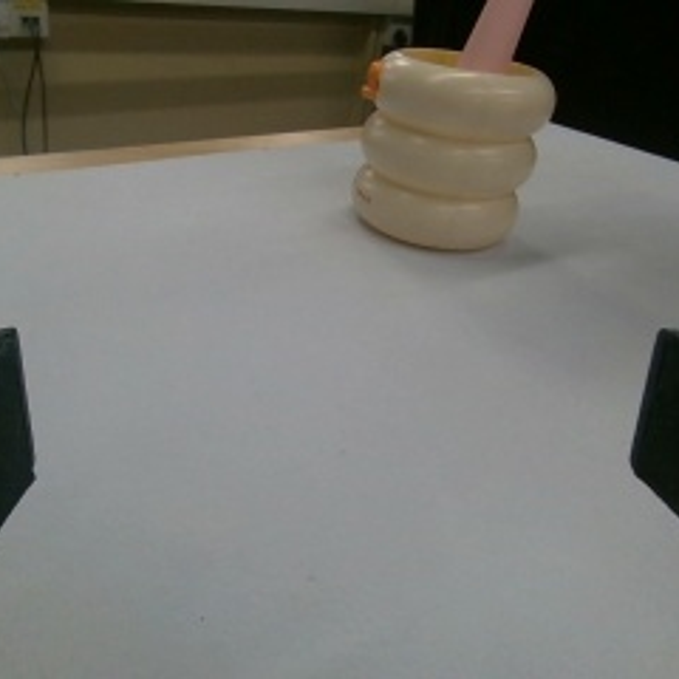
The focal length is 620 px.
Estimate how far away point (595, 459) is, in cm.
22.5
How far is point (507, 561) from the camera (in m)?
0.182
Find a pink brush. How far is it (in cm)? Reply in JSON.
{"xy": [493, 41], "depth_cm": 32.5}
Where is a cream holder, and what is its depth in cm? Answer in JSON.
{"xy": [454, 120], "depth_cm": 32.3}
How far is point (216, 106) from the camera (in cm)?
168.1
